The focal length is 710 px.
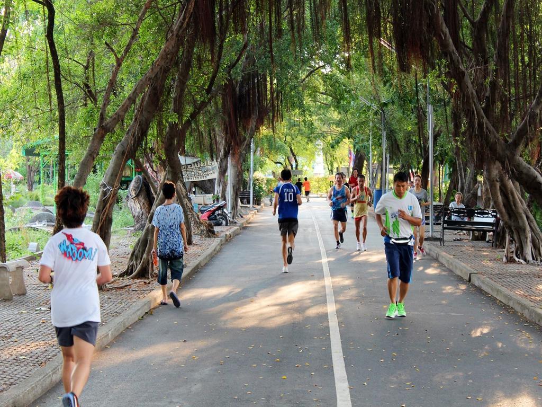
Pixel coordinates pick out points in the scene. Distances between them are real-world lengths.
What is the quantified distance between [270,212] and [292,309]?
3299 cm

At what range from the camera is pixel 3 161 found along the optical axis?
25.3 m

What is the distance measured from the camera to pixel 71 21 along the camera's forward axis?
15672mm

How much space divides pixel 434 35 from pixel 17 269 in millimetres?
8523

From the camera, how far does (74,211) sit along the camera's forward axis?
207 inches

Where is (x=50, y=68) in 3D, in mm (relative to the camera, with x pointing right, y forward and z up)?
(-4993, 15930, 3043)

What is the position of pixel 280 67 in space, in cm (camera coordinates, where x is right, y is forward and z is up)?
(28, 2136, 411)

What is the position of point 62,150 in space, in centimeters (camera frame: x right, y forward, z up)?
(-323, 1091, 82)

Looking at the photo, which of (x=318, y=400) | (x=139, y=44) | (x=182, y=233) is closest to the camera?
(x=318, y=400)

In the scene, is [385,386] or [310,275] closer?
[385,386]

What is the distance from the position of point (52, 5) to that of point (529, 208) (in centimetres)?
1328

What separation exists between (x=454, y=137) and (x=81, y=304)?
53.4ft

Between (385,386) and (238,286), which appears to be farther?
(238,286)

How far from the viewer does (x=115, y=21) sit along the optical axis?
1512 centimetres

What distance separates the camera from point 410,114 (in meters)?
27.8

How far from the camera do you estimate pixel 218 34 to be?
1380 centimetres

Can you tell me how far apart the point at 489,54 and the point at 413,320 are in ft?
32.6

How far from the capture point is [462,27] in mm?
17562

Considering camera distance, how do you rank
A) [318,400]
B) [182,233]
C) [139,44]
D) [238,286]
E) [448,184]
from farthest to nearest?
[448,184]
[139,44]
[238,286]
[182,233]
[318,400]

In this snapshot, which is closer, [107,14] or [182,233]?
[182,233]

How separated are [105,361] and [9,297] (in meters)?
4.28

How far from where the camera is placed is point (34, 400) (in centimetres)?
608

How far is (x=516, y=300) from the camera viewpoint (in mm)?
10461
